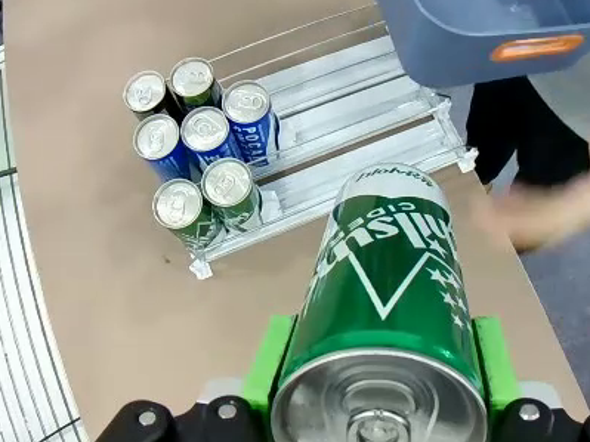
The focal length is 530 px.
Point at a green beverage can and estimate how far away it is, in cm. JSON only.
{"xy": [379, 410], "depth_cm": 10.1}
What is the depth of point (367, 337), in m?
0.101
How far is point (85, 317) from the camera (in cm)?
59.9
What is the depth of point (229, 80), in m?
0.709
